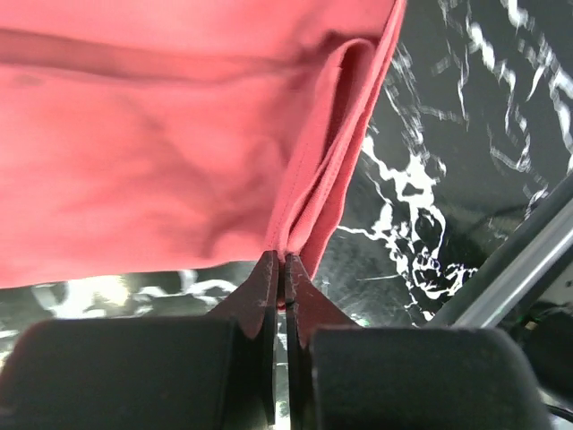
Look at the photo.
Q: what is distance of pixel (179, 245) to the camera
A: roughly 17.1 cm
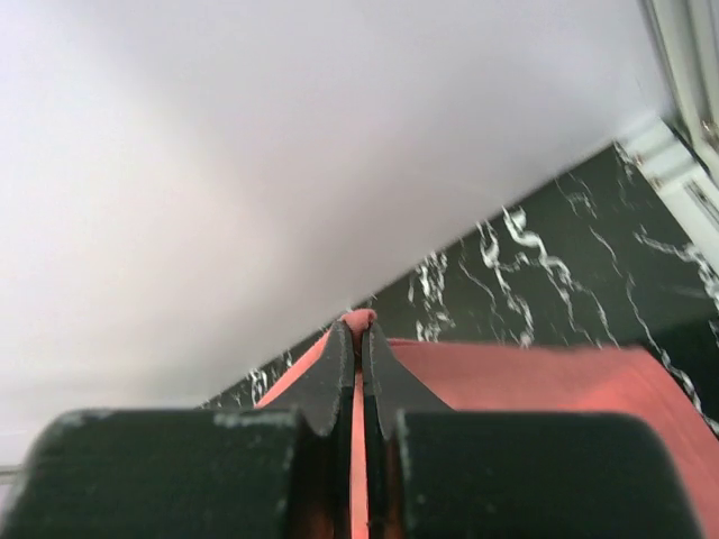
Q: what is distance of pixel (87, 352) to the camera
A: roughly 54.4 cm
